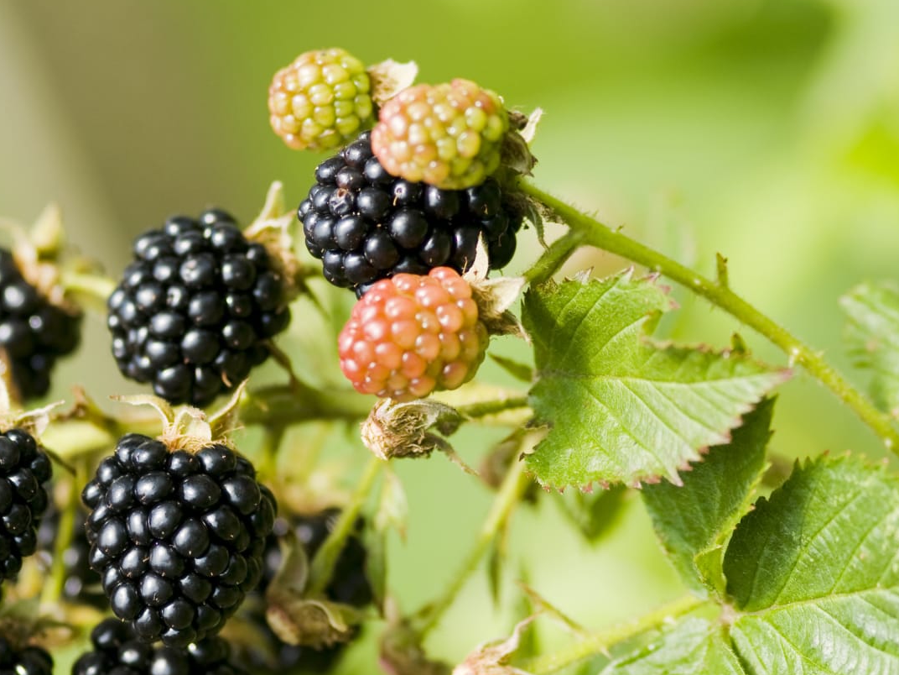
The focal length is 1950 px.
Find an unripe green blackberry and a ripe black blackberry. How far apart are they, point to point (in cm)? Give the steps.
Unripe green blackberry: pixel (441, 134), depth ≈ 18.0 cm
Ripe black blackberry: pixel (399, 221), depth ≈ 18.8 cm
Offset in the image plane ≈ 0.8 cm
Depth offset = 18.8 − 18.0 = 0.8 cm
Distance = √(offset in the image plane² + depth offset²) = √(0.8² + 0.8²) = 1.1 cm
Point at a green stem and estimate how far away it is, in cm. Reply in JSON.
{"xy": [750, 320], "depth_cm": 19.1}
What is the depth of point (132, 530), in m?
0.196
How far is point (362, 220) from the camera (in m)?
0.189
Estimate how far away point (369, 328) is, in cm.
18.3
